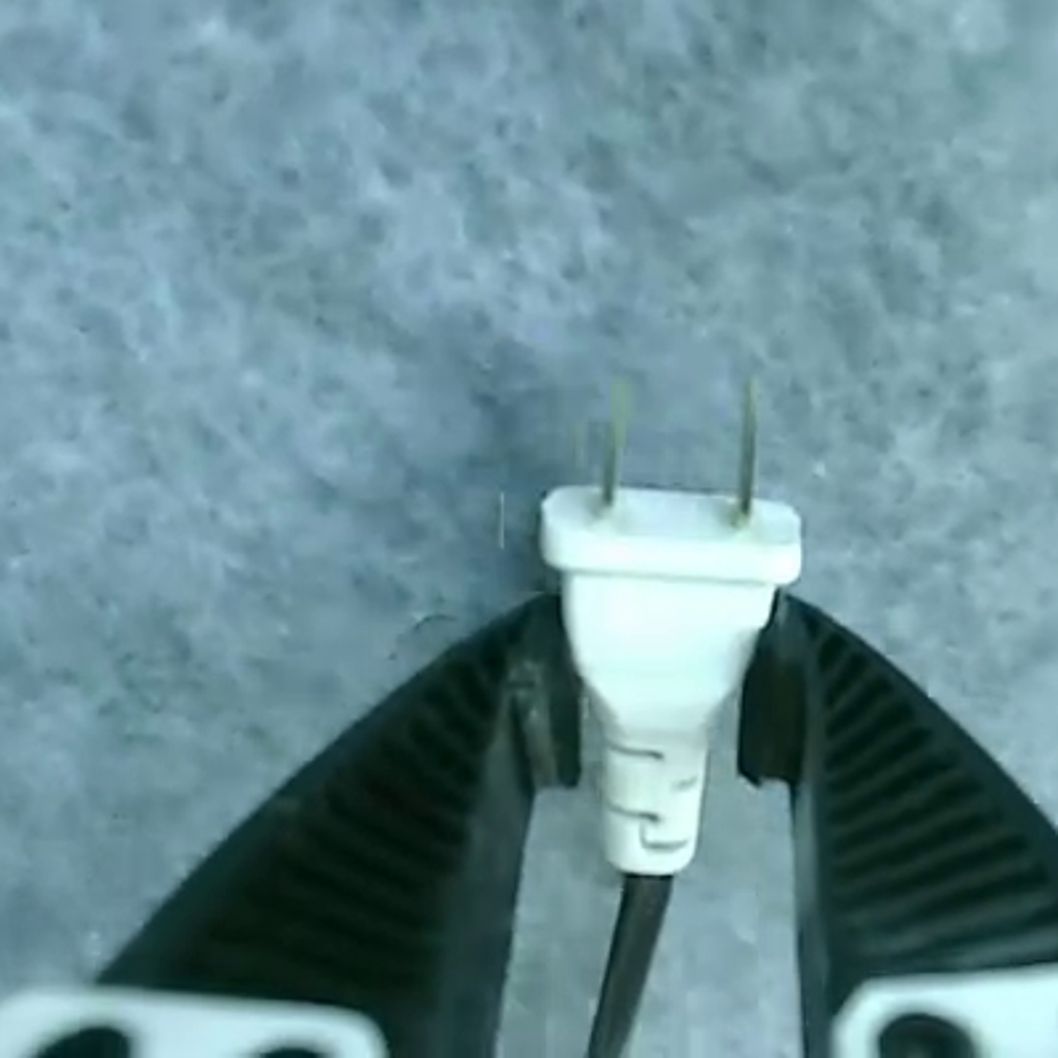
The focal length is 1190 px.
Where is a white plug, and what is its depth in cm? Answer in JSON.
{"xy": [669, 574], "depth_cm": 11.0}
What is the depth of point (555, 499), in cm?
11.5
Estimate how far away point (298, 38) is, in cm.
10.7
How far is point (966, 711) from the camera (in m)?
0.131
